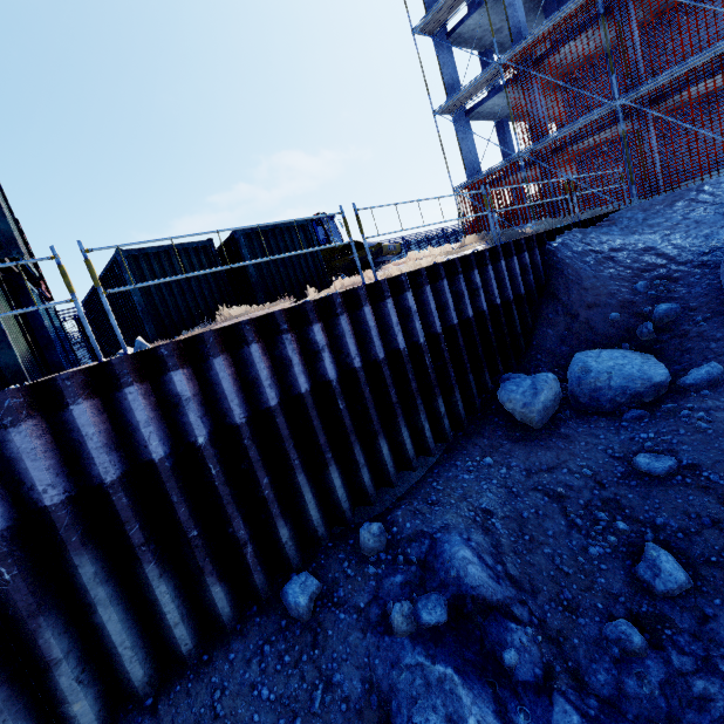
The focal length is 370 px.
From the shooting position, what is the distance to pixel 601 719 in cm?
348

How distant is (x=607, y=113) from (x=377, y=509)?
60.2 ft

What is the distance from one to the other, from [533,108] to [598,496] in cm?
1949

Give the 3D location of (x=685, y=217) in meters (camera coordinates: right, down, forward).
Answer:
(8.78, -3.92, 10.08)

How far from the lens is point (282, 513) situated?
524 centimetres

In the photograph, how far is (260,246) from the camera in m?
10.8

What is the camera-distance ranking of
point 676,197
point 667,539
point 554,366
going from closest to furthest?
point 667,539 < point 554,366 < point 676,197

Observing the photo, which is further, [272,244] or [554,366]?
[272,244]

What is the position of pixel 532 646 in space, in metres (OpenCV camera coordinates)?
(1.88, 3.14, 4.14)

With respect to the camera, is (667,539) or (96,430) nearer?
(96,430)

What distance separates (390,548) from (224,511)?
7.53 feet

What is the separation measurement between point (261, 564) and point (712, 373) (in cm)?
731

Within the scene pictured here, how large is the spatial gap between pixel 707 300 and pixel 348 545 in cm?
810

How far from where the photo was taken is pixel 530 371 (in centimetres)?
794

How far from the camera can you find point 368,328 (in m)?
6.17

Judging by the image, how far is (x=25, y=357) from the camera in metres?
7.55

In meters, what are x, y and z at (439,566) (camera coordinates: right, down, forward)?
(1.00, 2.63, 4.84)

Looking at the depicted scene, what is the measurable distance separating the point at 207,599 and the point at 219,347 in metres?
3.13

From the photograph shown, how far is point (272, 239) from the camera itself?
431 inches

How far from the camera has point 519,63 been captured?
17243 millimetres

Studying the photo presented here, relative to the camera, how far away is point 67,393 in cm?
392

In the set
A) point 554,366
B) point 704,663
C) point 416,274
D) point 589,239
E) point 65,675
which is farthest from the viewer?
point 589,239

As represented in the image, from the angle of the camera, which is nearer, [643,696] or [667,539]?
[643,696]
